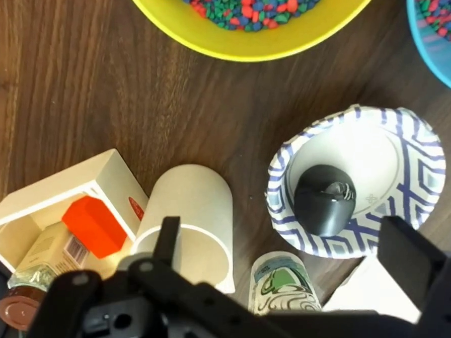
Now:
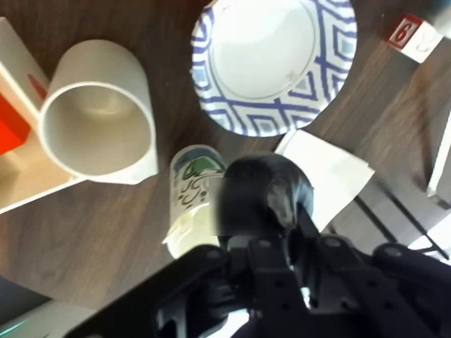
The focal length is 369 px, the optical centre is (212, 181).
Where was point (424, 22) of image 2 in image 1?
out of view
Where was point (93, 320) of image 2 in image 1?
on the gripper
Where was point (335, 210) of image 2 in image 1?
hidden
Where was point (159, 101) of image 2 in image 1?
[243, 213]
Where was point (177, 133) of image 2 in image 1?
[260, 240]
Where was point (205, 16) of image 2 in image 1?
[284, 150]
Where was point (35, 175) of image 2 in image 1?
hidden
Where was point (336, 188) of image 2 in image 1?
hidden
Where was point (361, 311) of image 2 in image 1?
on the gripper
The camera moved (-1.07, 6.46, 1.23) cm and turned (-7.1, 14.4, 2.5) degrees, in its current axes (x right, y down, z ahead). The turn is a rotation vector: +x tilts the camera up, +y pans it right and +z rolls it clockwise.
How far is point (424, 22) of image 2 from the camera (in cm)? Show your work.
In image 1: out of view, so can't triangulate
Depth by eye ≈ 33.3 cm
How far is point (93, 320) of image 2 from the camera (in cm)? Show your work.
In image 1: it moves with the camera, so can't triangulate
Depth by eye ≈ 9.1 cm
